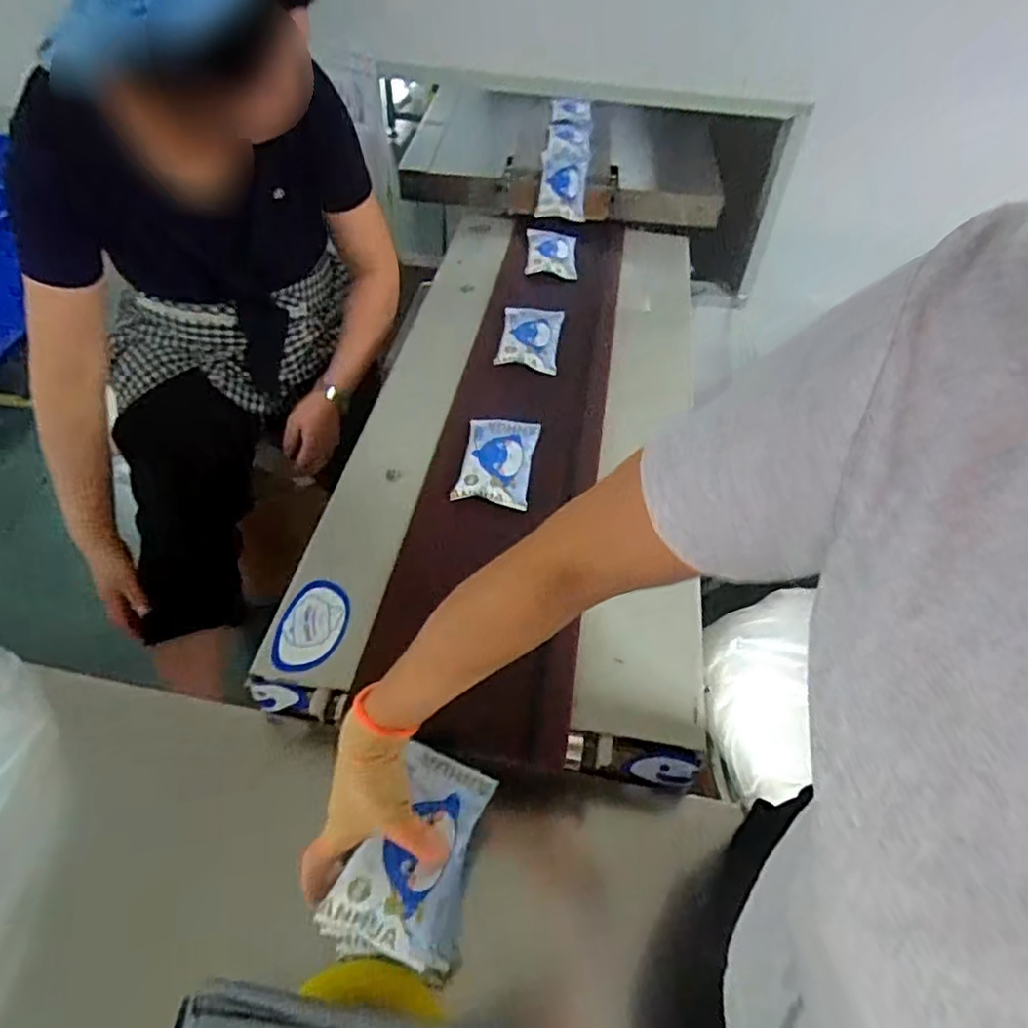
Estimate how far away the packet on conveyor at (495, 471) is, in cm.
80.4
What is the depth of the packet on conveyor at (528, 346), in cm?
98.4
